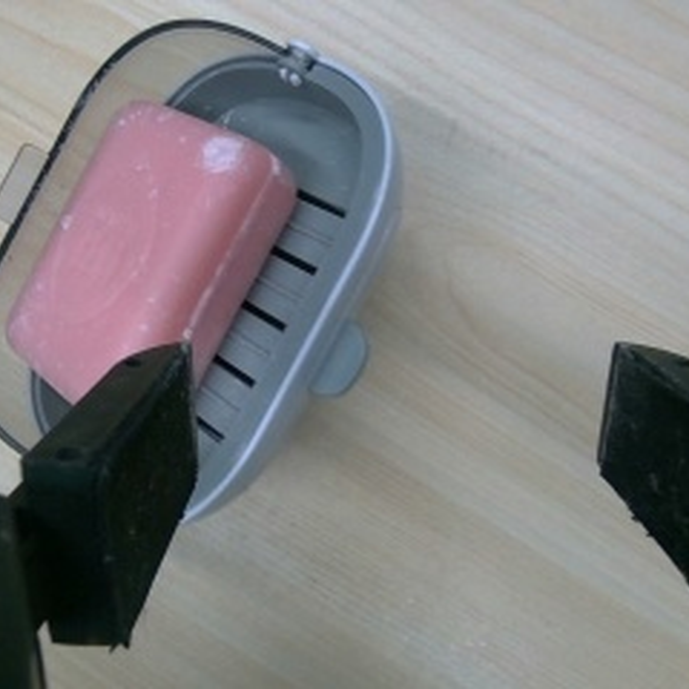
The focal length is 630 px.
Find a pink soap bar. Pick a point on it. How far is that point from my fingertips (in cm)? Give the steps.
Where the fingertips would meet: pixel (395, 380), depth ≈ 11.2 cm
Pink soap bar: pixel (185, 193), depth ≈ 14.7 cm
Ahead = object depth − fingertip depth = 14.7 − 11.2 = 3.5 cm
Right of the fingertips ≈ -4.7 cm
Down from the fingertips ≈ -4.2 cm
Distance = √(ahead² + right² + down²) = √(3.5² + (-4.7)² + (-4.2)²) = 7.2 cm
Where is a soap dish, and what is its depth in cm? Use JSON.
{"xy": [259, 87], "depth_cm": 16.7}
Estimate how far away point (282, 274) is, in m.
0.170
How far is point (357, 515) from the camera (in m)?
0.207
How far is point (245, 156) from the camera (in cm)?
14.6
